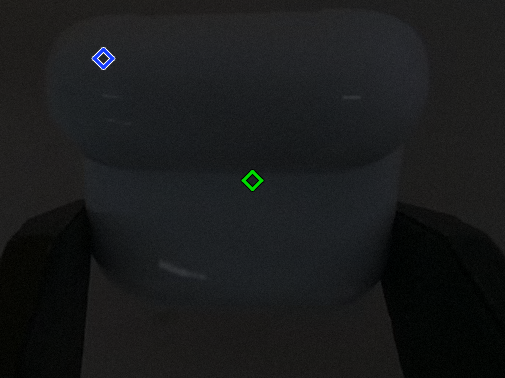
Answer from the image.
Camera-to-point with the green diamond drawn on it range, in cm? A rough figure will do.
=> 8 cm
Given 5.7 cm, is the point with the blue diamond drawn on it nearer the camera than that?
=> no
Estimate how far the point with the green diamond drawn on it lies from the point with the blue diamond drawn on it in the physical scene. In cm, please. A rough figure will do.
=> 3 cm
